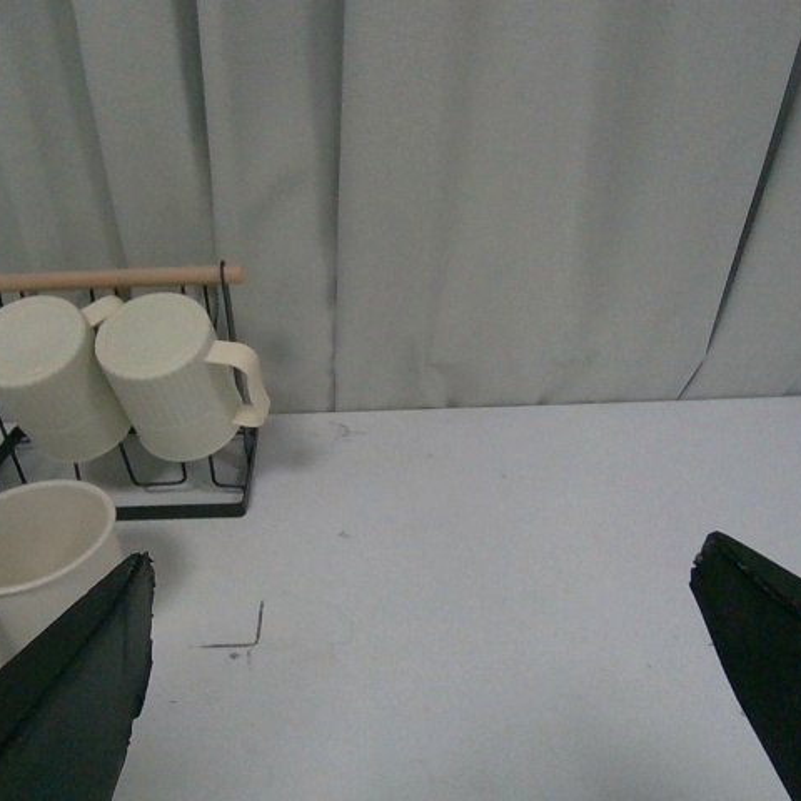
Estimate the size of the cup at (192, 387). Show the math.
Physical size ~ 11.8 cm
Endpoints: (144, 295), (223, 446)
Size in the image = sqrt((223 - 144)**2 + (446 - 295)**2) = 170 px
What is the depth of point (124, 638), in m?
0.087
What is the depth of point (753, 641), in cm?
8.6
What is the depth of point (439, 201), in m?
0.506
